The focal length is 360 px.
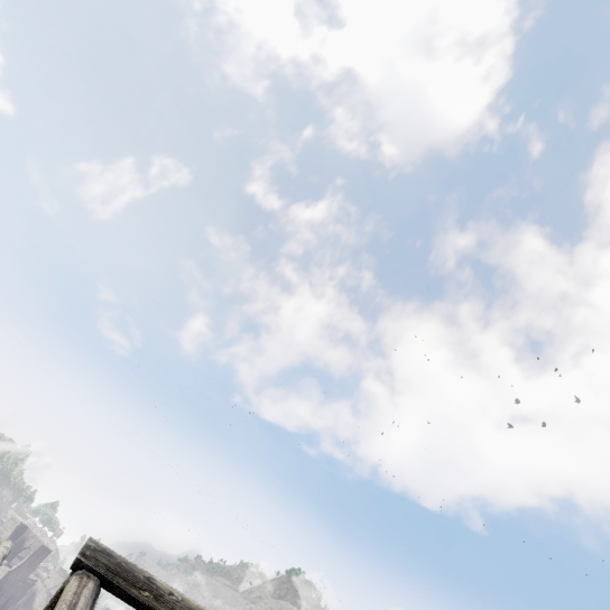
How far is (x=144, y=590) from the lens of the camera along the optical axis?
543cm

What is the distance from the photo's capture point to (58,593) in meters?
5.20

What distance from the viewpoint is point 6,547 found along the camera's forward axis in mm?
14950

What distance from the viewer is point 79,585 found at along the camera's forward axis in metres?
4.89

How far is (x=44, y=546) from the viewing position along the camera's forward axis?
171 feet

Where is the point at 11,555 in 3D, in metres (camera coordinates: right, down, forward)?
(-44.92, 37.39, 52.77)

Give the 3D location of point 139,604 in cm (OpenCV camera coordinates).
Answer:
(-253, 443, 537)

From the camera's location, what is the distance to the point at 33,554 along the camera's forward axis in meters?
50.5

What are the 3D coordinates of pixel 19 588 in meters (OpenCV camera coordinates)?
(-43.64, 42.21, 52.92)

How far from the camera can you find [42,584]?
2715 inches

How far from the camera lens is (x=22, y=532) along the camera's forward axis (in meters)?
54.6

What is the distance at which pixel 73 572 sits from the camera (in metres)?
5.28
